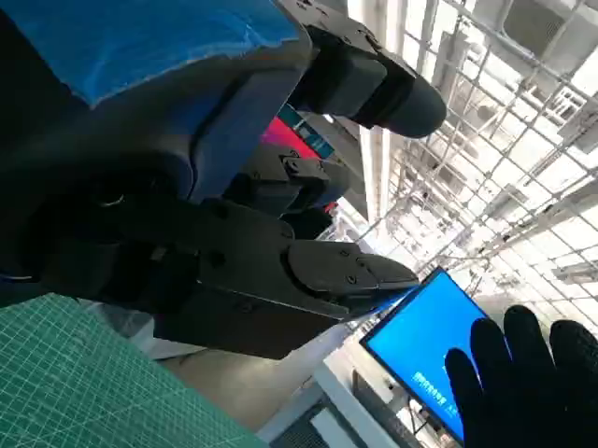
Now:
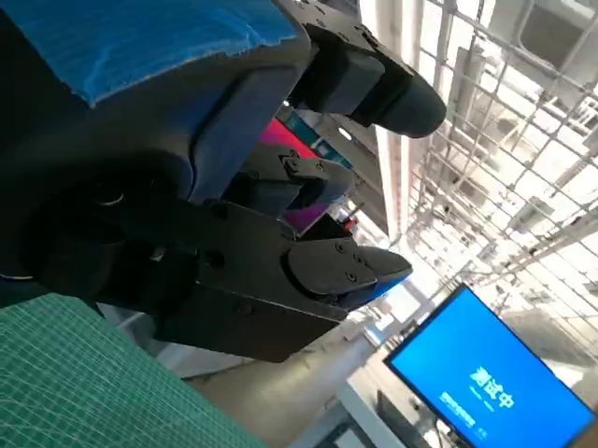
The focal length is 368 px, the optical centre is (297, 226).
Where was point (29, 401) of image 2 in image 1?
out of view
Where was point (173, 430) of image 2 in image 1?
[142, 410]
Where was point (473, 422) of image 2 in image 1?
[444, 400]
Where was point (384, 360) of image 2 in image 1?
[360, 342]
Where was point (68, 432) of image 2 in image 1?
[24, 413]
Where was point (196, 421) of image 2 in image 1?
[167, 401]
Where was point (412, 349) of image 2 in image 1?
[388, 331]
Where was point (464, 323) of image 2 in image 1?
[439, 305]
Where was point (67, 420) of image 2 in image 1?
[24, 401]
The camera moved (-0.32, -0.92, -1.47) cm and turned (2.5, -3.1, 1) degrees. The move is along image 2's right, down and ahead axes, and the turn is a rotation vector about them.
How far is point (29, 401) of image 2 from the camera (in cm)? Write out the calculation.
Same point in image 1: out of view, so can't triangulate
Depth: about 28.2 cm
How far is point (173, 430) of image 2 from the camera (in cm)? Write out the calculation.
Same point in image 1: (142, 410)
Lens distortion: small
Corrected for the turn = (142, 410) rotated by (-2.5, 3.1, -1) degrees = (165, 429)
Parallax in x = 165 - 173 = -8 px, too small to triangulate
Depth: about 38.4 cm
